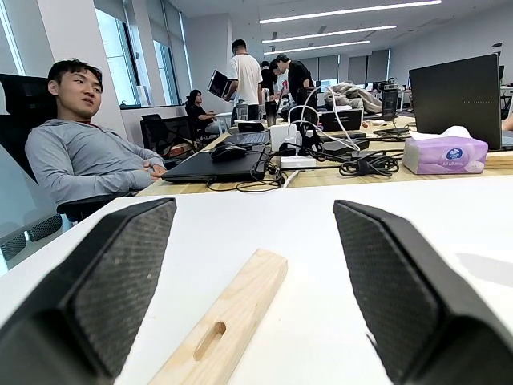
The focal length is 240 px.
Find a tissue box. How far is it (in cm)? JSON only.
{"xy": [444, 154], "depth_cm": 49.5}
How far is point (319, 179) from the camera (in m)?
0.561
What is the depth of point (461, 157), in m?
0.489
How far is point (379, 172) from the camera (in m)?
0.530
